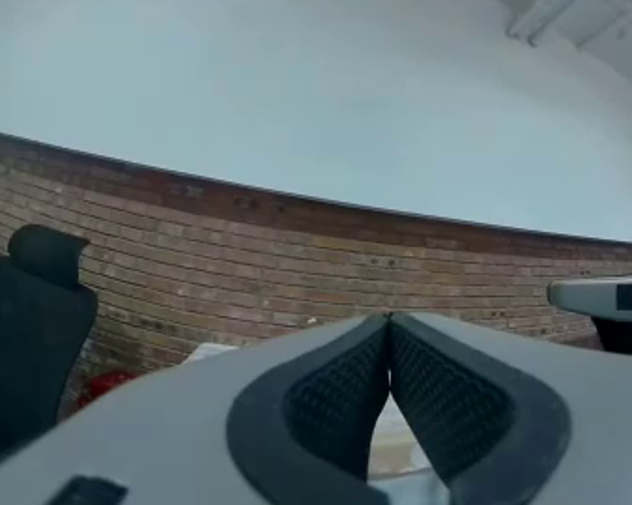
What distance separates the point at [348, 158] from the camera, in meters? 1.154 meters.
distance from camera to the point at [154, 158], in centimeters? 110.6 centimeters.
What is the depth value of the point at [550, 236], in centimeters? 138.2 centimeters.
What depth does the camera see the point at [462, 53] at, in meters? 1.203 meters.
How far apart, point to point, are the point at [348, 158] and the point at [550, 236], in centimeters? 136.3 centimeters.
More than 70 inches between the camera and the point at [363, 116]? No.
